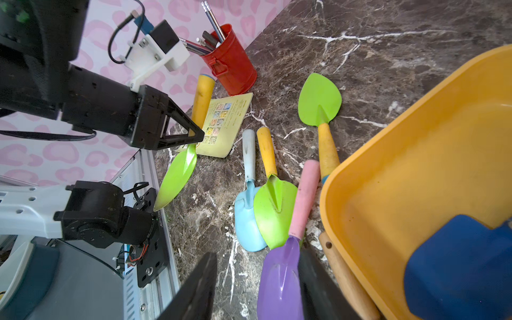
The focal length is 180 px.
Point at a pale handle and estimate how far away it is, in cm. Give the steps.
Pixel: (248, 135)
Endpoints: (248, 129), (249, 180)
Apparent span = sqrt((249 - 248)^2 + (180 - 129)^2) = 51 px
Real span ≈ 9.7 cm
Depth = focal length * real span / apparent span = 180 * 9.7 / 51 = 34.2 cm
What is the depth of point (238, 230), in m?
0.280
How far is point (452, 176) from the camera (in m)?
0.187
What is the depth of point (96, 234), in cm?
28.7
